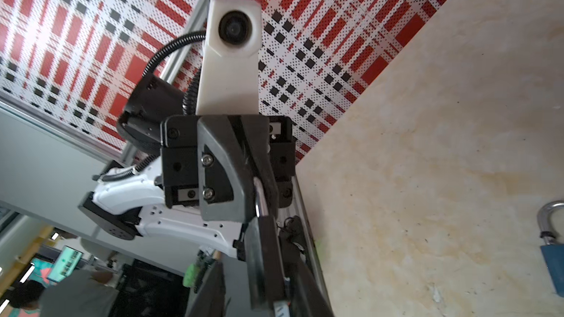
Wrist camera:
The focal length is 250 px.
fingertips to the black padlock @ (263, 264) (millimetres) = 9
